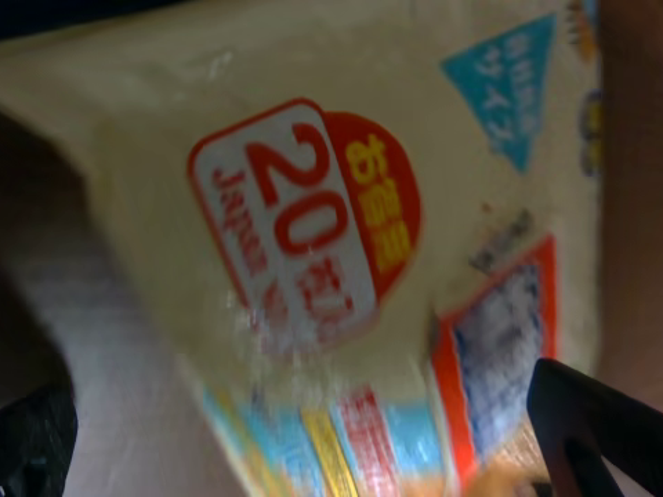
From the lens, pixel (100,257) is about 90 millimeters away.
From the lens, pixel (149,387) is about 106 millimeters away.
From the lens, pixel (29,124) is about 76 millimeters away.
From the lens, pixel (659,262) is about 234 millimeters away.
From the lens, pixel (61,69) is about 74 millimeters away.
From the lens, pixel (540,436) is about 92 millimeters away.
